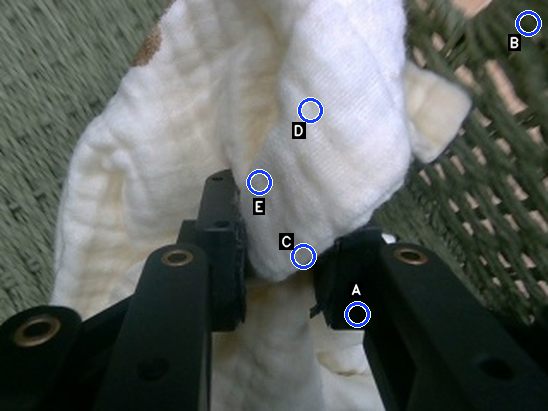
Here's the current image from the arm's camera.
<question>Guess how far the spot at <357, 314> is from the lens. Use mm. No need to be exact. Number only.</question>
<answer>86</answer>
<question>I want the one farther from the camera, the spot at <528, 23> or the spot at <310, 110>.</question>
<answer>spot at <528, 23></answer>
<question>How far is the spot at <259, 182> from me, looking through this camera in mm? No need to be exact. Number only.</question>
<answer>86</answer>
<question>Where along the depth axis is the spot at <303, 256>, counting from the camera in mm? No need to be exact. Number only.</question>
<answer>85</answer>
